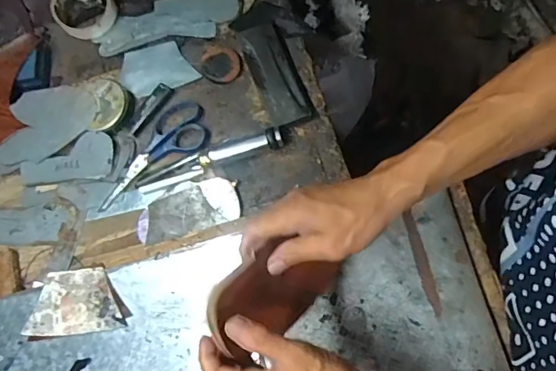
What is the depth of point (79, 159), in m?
0.599
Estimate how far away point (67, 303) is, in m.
0.531
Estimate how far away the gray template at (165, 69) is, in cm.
63.2
